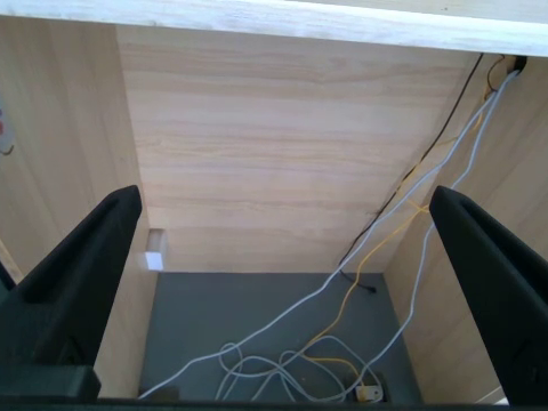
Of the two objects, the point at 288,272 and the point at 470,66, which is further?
the point at 288,272

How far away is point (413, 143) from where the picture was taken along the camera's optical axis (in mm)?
897

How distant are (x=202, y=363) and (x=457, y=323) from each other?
65.3 cm

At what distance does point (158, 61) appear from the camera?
2.310ft

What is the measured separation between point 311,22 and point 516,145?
2.272 feet

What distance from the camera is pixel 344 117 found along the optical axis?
836 millimetres

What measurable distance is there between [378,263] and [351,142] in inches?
19.52

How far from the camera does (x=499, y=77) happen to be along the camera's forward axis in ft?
2.522

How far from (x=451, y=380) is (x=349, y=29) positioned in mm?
961

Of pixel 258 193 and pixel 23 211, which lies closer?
pixel 23 211

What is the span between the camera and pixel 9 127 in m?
0.375

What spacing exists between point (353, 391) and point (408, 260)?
393mm

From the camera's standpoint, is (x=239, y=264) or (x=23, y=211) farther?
(x=239, y=264)

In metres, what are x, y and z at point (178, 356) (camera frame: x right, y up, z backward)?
(-0.262, -0.416, -1.013)

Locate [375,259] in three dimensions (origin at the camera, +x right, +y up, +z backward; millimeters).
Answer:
(318, -176, -1207)

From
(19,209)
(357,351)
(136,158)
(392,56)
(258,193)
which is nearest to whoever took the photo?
(19,209)

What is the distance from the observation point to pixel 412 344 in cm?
108.6

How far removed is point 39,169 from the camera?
1.417 feet

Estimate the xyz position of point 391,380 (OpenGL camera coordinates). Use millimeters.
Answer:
(325, -492, -1054)

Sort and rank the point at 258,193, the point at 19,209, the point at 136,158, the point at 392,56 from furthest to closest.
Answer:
the point at 258,193 → the point at 136,158 → the point at 392,56 → the point at 19,209

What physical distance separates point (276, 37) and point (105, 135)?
1.162 feet

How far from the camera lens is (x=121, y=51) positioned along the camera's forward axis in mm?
685

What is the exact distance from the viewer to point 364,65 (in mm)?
758
